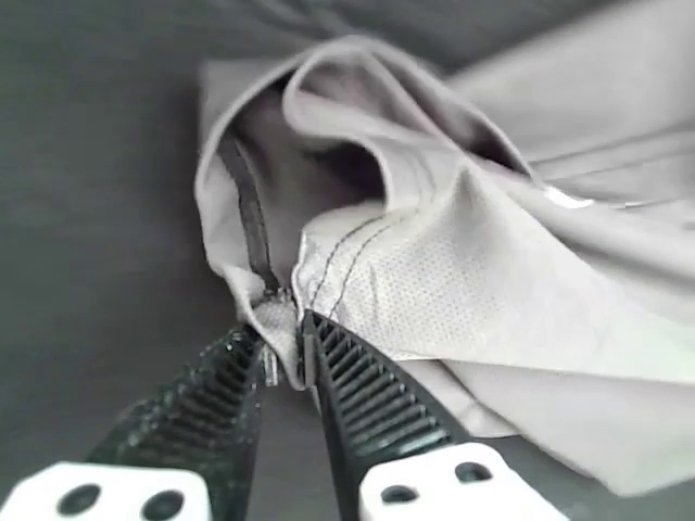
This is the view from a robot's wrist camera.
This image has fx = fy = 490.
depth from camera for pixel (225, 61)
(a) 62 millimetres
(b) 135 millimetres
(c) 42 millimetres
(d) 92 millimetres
b

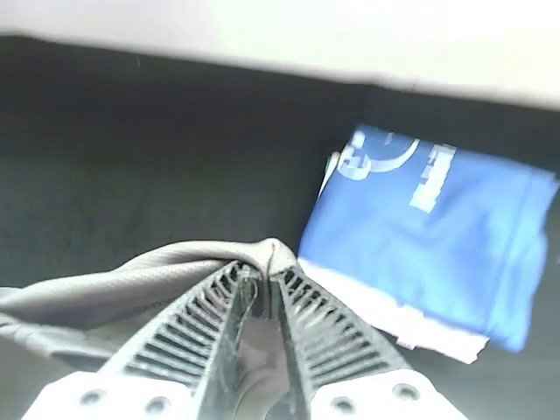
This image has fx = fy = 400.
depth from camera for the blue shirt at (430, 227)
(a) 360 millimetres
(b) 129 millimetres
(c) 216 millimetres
a

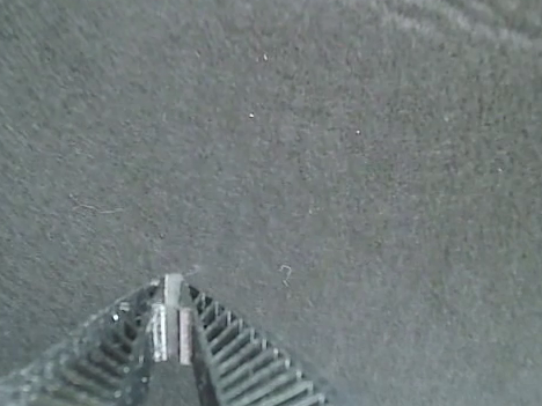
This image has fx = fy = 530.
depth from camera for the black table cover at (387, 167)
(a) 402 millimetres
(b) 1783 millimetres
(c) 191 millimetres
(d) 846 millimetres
c

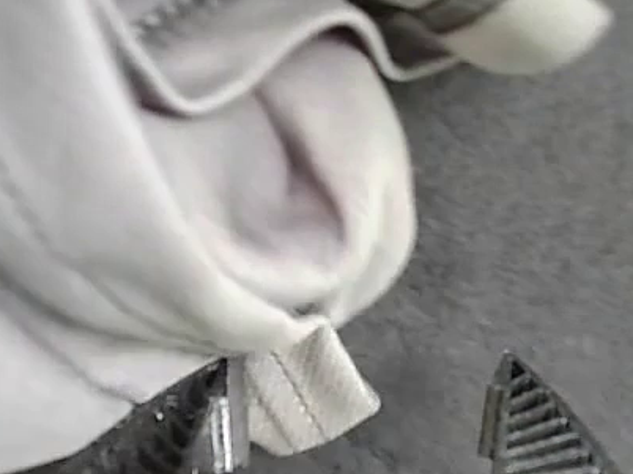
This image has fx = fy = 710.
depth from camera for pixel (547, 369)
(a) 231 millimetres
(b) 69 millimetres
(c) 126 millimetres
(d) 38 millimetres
c

